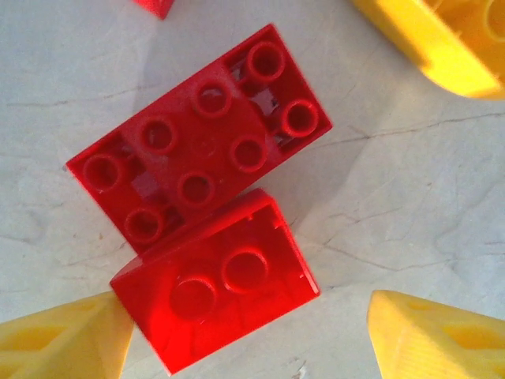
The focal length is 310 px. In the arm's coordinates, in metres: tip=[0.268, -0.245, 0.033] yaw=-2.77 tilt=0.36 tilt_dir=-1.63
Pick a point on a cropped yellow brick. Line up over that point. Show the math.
Cropped yellow brick: at (430, 39)
Where the gripper would land: (250, 307)
Gap right in the picture ≈ 0.049 m
Gap up in the picture ≈ 0.078 m
Picture right, in the arm's axes = (cos(yaw), sin(yaw)) = (cos(-2.77), sin(-2.77)) = (-0.932, -0.363)
Picture up, in the arm's axes = (-sin(yaw), cos(yaw)) = (0.363, -0.932)
Move = gap right × picture right + gap up × picture up = 0.049 × (-0.932, -0.363) + 0.078 × (0.363, -0.932) = (-0.017, -0.090) m
Target = tip + move = (0.268, -0.245) + (-0.017, -0.090) = (0.251, -0.335) m
Distance to move = √((-0.017)² + (-0.090)²) = 0.092 m
Lined up before the move (within 0.02 m)? 0.092 ≥ 0.02, so no
